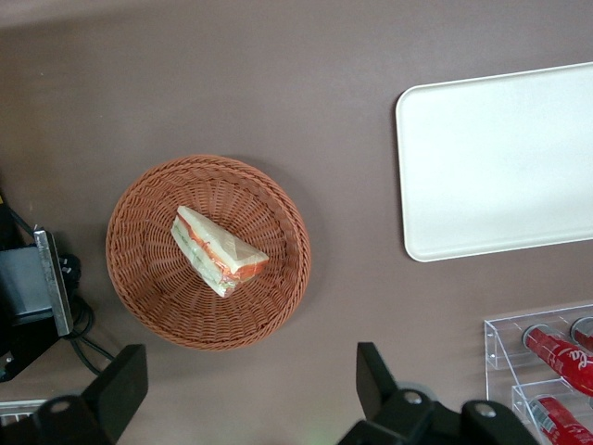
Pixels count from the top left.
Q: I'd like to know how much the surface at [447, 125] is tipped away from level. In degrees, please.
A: 0°
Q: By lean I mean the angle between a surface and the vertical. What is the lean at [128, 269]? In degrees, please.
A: 27°
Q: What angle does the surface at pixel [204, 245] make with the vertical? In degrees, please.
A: 49°
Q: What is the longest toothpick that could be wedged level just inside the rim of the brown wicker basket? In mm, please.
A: 273 mm
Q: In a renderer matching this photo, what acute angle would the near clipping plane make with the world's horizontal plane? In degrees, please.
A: 13°
